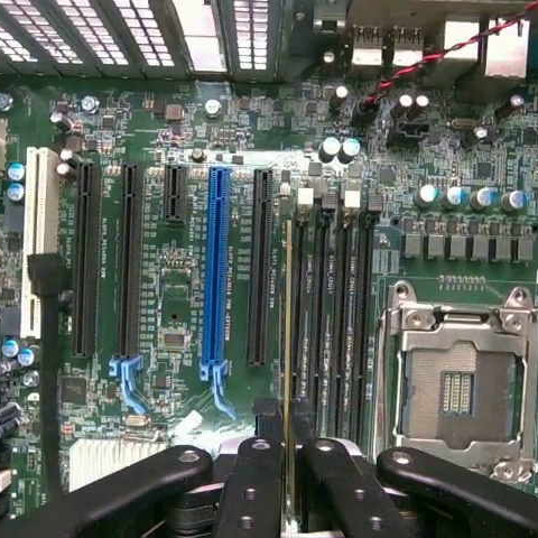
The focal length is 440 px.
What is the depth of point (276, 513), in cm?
7.7
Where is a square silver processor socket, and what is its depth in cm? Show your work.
Position in the image: (456, 387)
Opposite edges: (395, 381), (537, 383)
Apparent size = √((537 − 395)² + (383 − 381)²) = 142 px
Actual size ≈ 6.7 cm
Depth = focal length × actual size / apparent size = 440 × 6.7 / 142 = 20.8 cm
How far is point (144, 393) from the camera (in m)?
0.211
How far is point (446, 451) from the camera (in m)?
0.205
